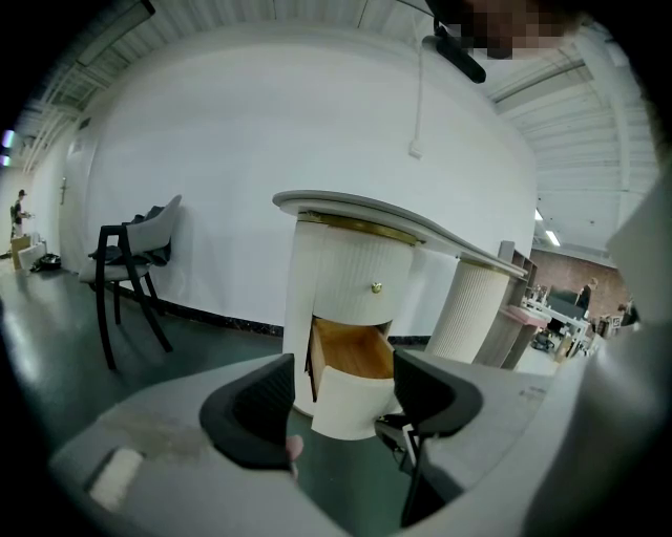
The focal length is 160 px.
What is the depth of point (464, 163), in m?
0.844
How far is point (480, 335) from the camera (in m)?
0.630
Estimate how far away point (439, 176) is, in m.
0.843
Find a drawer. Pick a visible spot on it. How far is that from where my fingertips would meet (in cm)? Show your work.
Where the fingertips would meet: pixel (352, 346), depth ≈ 11.0 cm
Drawer: pixel (355, 260), depth ≈ 34.6 cm
Ahead = object depth - fingertip depth = 34.6 - 11.0 = 23.6 cm
Right of the fingertips ≈ 2.2 cm
Down from the fingertips ≈ -8.2 cm
Distance = sqrt(ahead^2 + right^2 + down^2) = sqrt(23.6^2 + 2.2^2 + (-8.2)^2) = 25.1 cm
